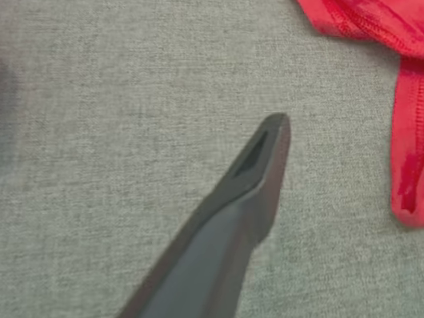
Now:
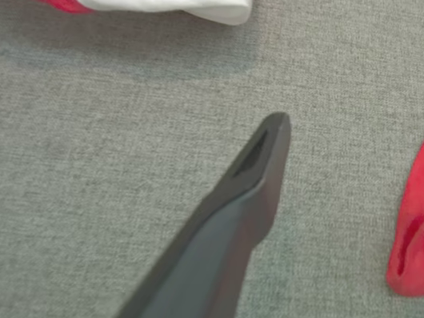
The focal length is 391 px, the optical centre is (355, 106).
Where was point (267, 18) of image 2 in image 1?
[28, 104]
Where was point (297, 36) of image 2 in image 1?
[68, 119]
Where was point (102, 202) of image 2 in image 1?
out of view
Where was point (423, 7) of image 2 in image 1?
[234, 49]
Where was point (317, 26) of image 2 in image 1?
[95, 100]
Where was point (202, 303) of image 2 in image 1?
on the gripper
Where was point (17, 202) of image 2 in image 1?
out of view
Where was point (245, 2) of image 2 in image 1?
out of view
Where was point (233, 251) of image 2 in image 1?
on the gripper
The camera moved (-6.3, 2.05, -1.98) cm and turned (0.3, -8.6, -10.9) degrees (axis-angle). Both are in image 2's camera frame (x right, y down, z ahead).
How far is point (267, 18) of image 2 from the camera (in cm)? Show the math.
Same point in image 1: (28, 104)
Lens distortion: too large to triangulate
Depth by eye ≈ 19.4 cm
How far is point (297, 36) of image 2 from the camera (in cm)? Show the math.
Same point in image 1: (68, 119)
Lens distortion: too large to triangulate
Depth by eye ≈ 19.3 cm
